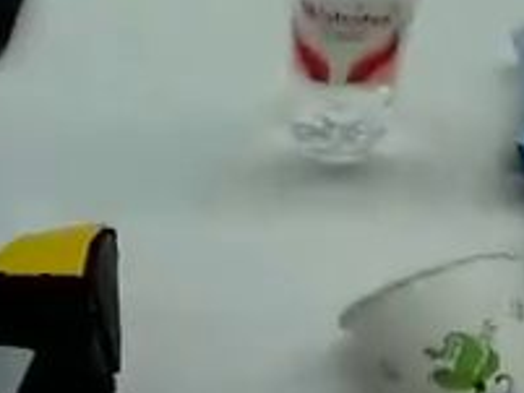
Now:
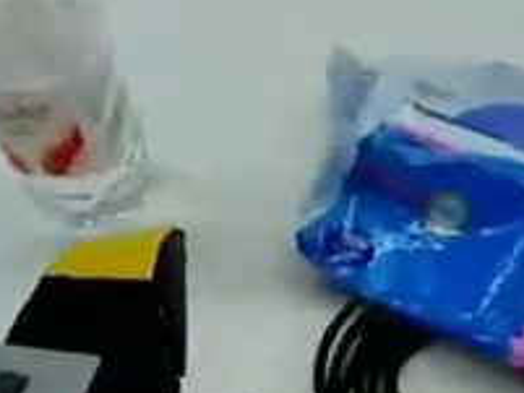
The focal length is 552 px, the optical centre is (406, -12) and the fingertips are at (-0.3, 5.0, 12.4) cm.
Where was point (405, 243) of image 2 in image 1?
out of view
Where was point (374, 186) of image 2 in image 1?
out of view
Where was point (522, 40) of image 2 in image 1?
out of view
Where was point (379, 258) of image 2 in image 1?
out of view
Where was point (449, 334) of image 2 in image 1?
out of view
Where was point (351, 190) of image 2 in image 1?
out of view
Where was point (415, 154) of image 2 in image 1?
out of view
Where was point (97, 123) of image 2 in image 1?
[402, 43]
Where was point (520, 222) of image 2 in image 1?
out of view
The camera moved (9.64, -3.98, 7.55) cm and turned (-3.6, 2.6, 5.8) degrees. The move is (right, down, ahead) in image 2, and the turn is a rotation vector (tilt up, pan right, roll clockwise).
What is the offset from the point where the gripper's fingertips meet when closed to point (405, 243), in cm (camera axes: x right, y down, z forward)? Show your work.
In image 1: out of view, so can't triangulate
Depth ~ 20.4 cm
Right of the camera ~ -0.1 cm
Down from the camera ~ 10.2 cm
Offset = (right, down, depth) - fingertips = (-0.1, 10.2, 20.4) - (-0.3, 5.0, 12.4) = (0.2, 5.2, 8.0) cm
Between the fingers? no
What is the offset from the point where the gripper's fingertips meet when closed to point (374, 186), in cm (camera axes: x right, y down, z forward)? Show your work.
In image 1: out of view, so can't triangulate
Depth ~ 21.8 cm
Right of the camera ~ -1.4 cm
Down from the camera ~ 8.2 cm
Offset = (right, down, depth) - fingertips = (-1.4, 8.2, 21.8) - (-0.3, 5.0, 12.4) = (-1.1, 3.2, 9.4) cm
Between the fingers? no
